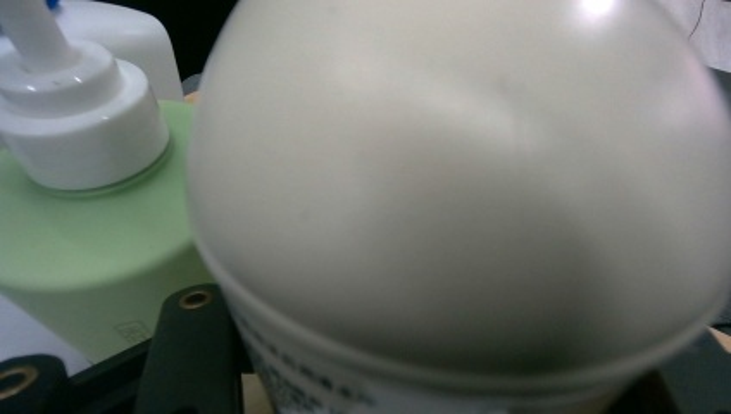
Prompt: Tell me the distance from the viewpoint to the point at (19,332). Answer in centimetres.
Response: Roughly 26.1 cm.

